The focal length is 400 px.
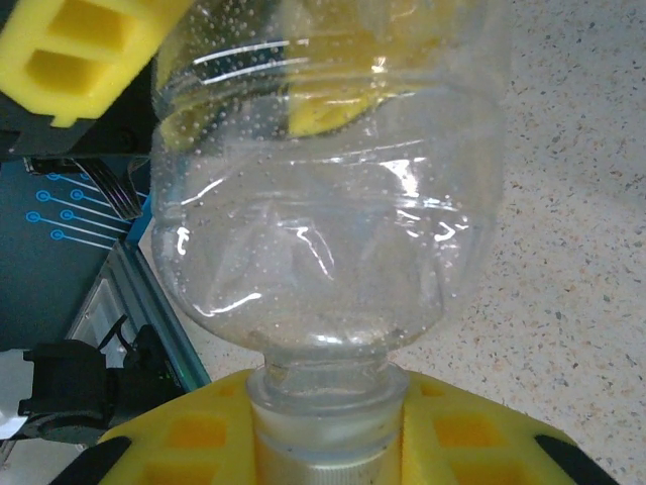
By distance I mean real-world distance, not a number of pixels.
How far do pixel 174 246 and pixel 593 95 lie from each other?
0.289 metres

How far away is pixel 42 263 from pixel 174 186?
683 millimetres

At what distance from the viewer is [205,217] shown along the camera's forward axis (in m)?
0.078

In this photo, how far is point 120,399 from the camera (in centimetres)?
40.3

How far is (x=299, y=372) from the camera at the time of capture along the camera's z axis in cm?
7.3

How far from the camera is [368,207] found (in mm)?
79

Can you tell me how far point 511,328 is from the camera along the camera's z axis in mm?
251

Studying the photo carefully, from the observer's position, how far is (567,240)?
0.244m

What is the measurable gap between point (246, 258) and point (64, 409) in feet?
1.231

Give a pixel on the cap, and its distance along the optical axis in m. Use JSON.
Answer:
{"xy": [325, 460], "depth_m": 0.065}

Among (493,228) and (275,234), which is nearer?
(275,234)

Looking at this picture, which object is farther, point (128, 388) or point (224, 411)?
point (128, 388)

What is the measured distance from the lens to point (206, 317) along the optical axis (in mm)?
77

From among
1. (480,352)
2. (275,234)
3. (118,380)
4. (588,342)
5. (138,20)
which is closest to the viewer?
(138,20)

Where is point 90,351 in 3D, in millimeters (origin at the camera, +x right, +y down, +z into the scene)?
(-237, 106, 397)

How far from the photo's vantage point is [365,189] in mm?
79

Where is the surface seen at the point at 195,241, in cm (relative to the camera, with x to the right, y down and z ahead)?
(-2.5, -0.1, 7.8)

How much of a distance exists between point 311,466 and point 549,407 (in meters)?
0.218
